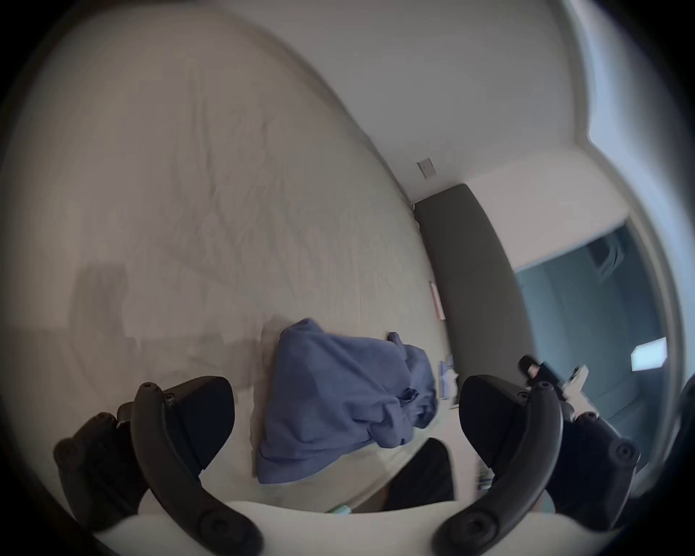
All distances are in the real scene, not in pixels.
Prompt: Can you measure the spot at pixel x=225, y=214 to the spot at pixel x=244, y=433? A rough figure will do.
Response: around 7 inches

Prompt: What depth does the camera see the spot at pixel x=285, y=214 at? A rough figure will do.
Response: around 9 inches

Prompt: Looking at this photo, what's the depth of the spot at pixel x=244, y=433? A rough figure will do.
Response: around 4 inches

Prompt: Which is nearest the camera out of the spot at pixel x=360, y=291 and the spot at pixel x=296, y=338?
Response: the spot at pixel x=296, y=338

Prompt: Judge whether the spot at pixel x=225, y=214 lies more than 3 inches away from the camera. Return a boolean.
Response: true

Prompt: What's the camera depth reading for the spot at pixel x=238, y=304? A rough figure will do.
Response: around 6 inches

